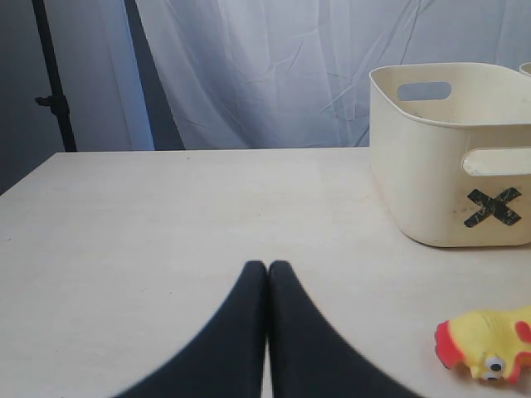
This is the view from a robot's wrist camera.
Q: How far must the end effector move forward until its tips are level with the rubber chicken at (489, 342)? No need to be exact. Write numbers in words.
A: Thirteen centimetres.
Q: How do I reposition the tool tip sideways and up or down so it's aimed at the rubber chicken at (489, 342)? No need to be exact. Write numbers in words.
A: Sixteen centimetres right, then fourteen centimetres down.
